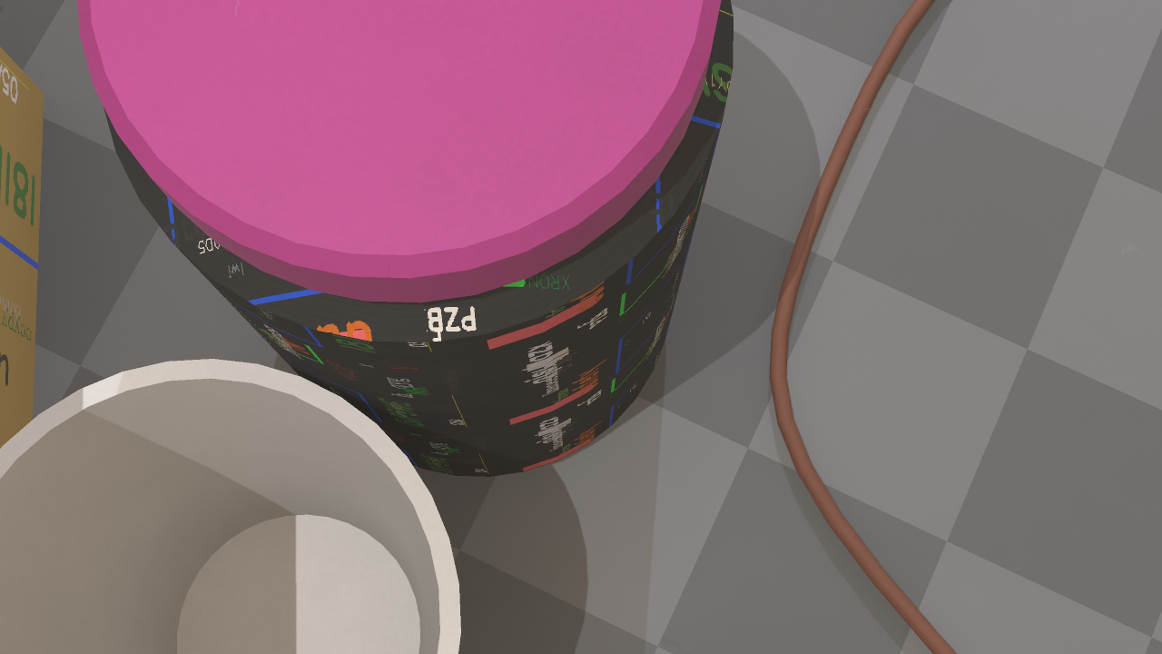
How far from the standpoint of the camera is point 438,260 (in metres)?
0.159

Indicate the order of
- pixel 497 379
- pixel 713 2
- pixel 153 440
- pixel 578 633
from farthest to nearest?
pixel 578 633 > pixel 153 440 > pixel 497 379 > pixel 713 2

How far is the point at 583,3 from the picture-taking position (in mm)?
165

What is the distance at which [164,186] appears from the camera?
0.162 m

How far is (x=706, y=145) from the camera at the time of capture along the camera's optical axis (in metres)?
0.182

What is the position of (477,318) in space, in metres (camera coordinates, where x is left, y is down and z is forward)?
(0.012, -0.001, 0.176)

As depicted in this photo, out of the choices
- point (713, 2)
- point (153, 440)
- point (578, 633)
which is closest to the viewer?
point (713, 2)

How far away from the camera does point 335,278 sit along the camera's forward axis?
6.40 inches

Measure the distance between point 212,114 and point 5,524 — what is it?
0.311ft

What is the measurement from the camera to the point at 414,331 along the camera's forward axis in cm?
17.6

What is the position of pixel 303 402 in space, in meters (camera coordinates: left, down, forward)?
(0.041, 0.011, 0.221)

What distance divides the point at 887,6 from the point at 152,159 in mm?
211

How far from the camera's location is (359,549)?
0.982 feet

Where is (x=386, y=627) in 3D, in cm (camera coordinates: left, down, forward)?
(3.9, 6.0, 29.6)

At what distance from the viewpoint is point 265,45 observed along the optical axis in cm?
16.4

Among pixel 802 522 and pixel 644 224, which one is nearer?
pixel 644 224

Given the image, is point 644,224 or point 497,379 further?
point 497,379

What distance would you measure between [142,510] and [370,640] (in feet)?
0.190

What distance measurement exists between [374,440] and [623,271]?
57 millimetres

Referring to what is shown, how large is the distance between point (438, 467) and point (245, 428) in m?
0.056

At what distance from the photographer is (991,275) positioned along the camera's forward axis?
0.316 m

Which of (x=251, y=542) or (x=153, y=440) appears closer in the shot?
(x=153, y=440)
